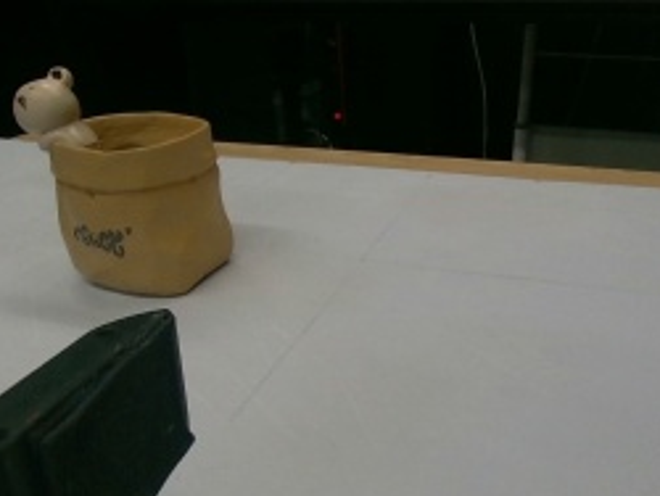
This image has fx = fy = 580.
1. would the tan pot be more than 1 inch across
Options: No | Yes
Yes
2. How far does the camera sit from the tan pot?
Options: 14.8 inches | 10.4 inches | 5.2 inches | 7.3 inches
10.4 inches
